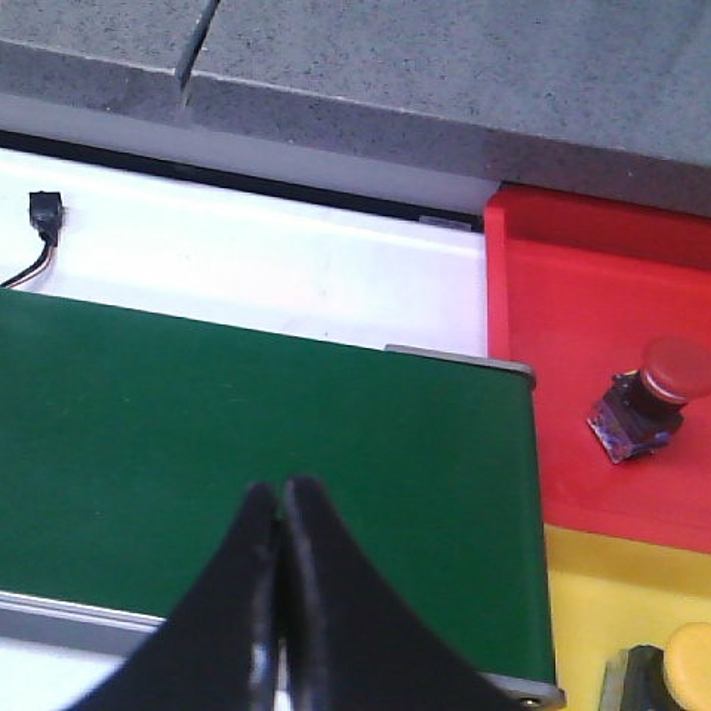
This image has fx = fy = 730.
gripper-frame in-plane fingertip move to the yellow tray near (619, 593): right by 17.1 centimetres, down by 18.4 centimetres
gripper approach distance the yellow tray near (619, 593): 21.1 centimetres
